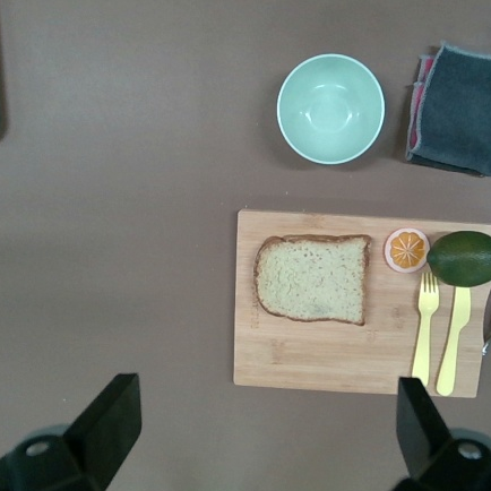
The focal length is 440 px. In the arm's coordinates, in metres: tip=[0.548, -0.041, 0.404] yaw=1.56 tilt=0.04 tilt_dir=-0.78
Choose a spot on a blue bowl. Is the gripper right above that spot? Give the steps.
Blue bowl: pixel (329, 108)
Going straight down, the gripper lands at: (298, 230)
Gap right in the picture ≈ 0.039 m
Gap up in the picture ≈ 0.148 m
Picture right, in the arm's axes = (cos(yaw), sin(yaw)) = (cos(1.56), sin(1.56)) = (0.011, 1.000)
Picture up, in the arm's axes = (-sin(yaw), cos(yaw)) = (-1.000, 0.011)
Move = gap right × picture right + gap up × picture up = 0.039 × (0.011, 1.000) + 0.148 × (-1.000, 0.011) = (-0.148, 0.041) m
Goal = tip + move = (0.548, -0.041) + (-0.148, 0.041) = (0.400, 0.000) m
Length of the move = √((-0.148)² + 0.041²) = 0.154 m
Lined up (within 0.02 m)? 0.154 ≥ 0.02, so no
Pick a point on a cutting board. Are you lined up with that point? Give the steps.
Cutting board: pixel (282, 353)
Going straight down, the gripper lands at: (298, 230)
Gap right in the picture ≈ -0.024 m
Gap up in the picture ≈ -0.167 m
Picture right, in the arm's axes = (cos(yaw), sin(yaw)) = (cos(1.56), sin(1.56)) = (0.011, 1.000)
Picture up, in the arm's axes = (-sin(yaw), cos(yaw)) = (-1.000, 0.011)
Move = gap right × picture right + gap up × picture up = -0.024 × (0.011, 1.000) + (-0.167) × (-1.000, 0.011) = (0.167, -0.026) m
Goal = tip + move = (0.548, -0.041) + (0.167, -0.026) = (0.715, -0.067) m
Length of the move = √(0.167² + (-0.026)²) = 0.169 m
Lined up (within 0.02 m)? 0.169 ≥ 0.02, so no
